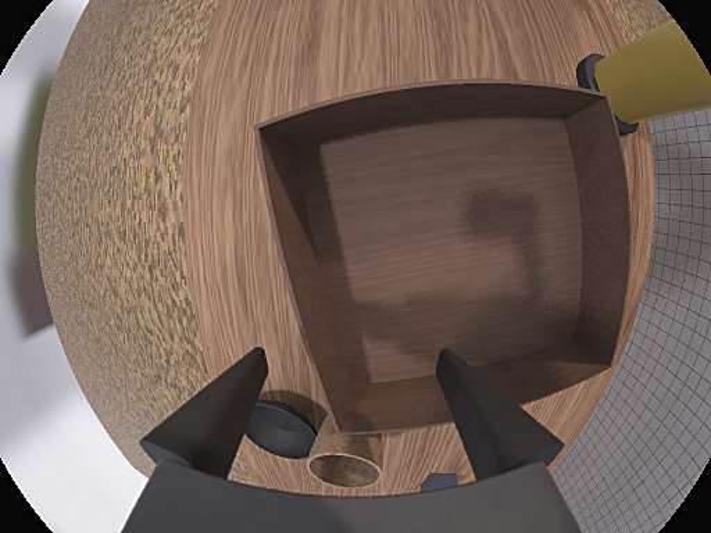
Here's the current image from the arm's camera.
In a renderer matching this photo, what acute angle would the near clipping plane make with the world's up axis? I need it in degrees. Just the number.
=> 75
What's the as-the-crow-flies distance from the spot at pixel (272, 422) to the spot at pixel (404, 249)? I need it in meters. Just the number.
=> 0.245
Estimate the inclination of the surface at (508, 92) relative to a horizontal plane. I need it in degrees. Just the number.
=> 90
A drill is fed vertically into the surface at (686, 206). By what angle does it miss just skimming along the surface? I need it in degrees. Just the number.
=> 0
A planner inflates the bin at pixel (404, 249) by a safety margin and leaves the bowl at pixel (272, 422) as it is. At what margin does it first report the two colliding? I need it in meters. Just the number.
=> 0.049
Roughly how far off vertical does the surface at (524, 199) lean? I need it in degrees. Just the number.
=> 90
